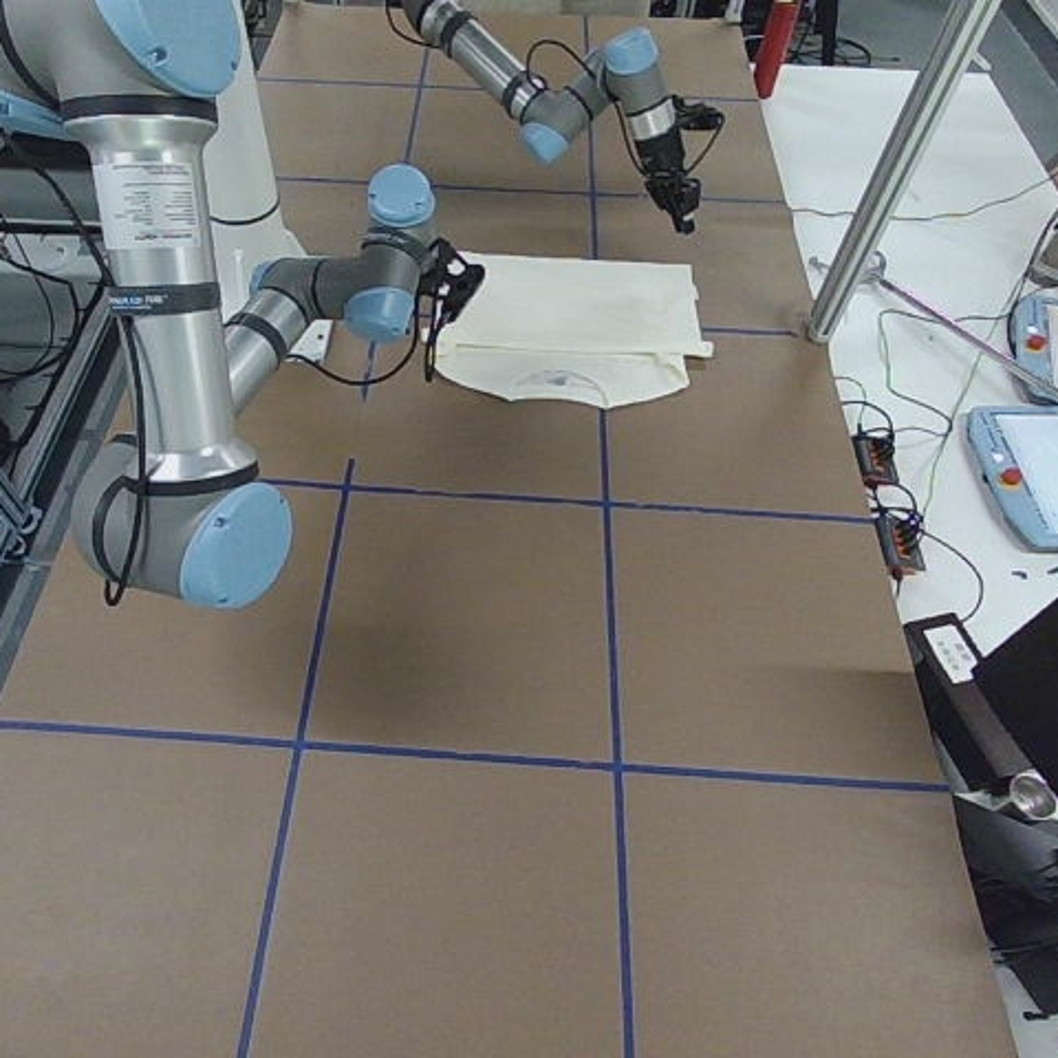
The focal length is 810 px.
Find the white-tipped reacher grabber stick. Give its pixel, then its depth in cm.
(942, 318), 158.5 cm
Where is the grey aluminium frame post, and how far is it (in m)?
(959, 38), 1.021 m
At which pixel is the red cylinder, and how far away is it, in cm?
(779, 34), 199.0 cm
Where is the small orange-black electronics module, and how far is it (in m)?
(873, 455), 1.384 m
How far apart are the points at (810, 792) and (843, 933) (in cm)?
15.4
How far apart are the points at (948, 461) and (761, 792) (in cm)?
77.8
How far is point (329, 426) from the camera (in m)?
1.326
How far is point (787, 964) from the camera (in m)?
0.883
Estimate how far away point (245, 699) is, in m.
1.057
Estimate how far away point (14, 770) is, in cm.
100.3
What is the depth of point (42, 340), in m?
2.440
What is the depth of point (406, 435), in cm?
131.4
